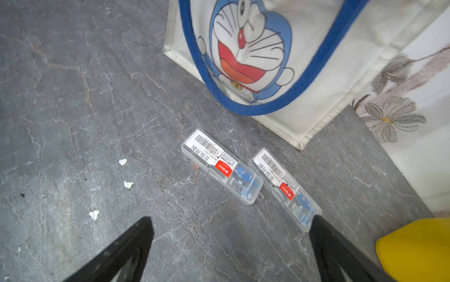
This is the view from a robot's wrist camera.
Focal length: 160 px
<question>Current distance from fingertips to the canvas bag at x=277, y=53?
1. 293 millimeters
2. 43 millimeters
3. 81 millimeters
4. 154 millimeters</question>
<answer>4. 154 millimeters</answer>
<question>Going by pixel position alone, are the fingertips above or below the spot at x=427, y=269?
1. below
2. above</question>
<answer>2. above</answer>
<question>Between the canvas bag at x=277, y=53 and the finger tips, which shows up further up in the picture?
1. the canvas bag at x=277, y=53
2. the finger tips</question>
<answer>1. the canvas bag at x=277, y=53</answer>
